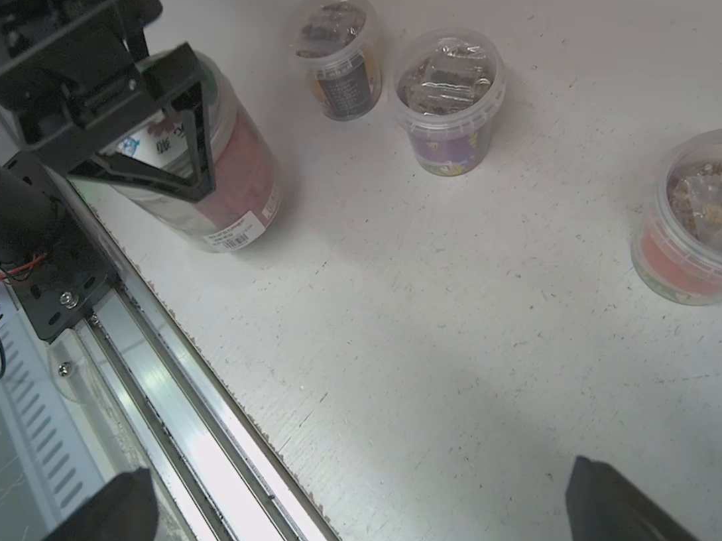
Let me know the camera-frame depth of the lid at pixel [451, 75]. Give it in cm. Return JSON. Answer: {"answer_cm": 26.6}
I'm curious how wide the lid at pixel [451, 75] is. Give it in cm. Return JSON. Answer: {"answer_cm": 6.2}
